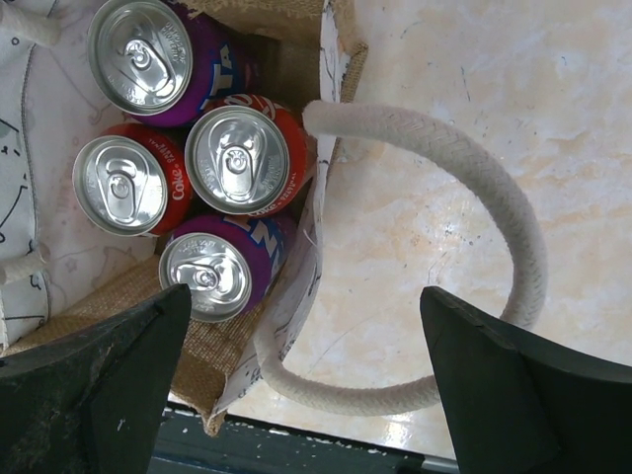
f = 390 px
Tell me the distance from the camera to the surface at x=95, y=87. Measure in centimetres. Reply in plain English. From where the picture was taken, the surface at x=95, y=87 is about 22.5 cm away.
Give the depth of the surface at x=363, y=432 relative to the camera. Measure in centimetres. Reply in plain English. The surface at x=363, y=432 has a depth from the camera of 37.3 cm.
Between the surface at x=243, y=421 and the surface at x=227, y=206, which is nearer the lens? Reply in plain English. Between the surface at x=227, y=206 and the surface at x=243, y=421, the lens is nearest to the surface at x=227, y=206.
What depth does the camera see the surface at x=299, y=99 at, in centimetres? Reply in plain English. Along the camera's viewing axis, the surface at x=299, y=99 is 28.7 cm out.
Determine the distance from the surface at x=363, y=432 to the surface at x=95, y=87. Measure in centimetres. Reply in plain English. A straight line from the surface at x=363, y=432 to the surface at x=95, y=87 would be 35.9 cm long.
Is it more than 8 cm from the camera to the surface at x=154, y=168? yes
What is the distance between the camera and the surface at x=47, y=293, in centimetres? Reply in plain English. Relative to the camera, the surface at x=47, y=293 sits at a depth of 21.5 cm.
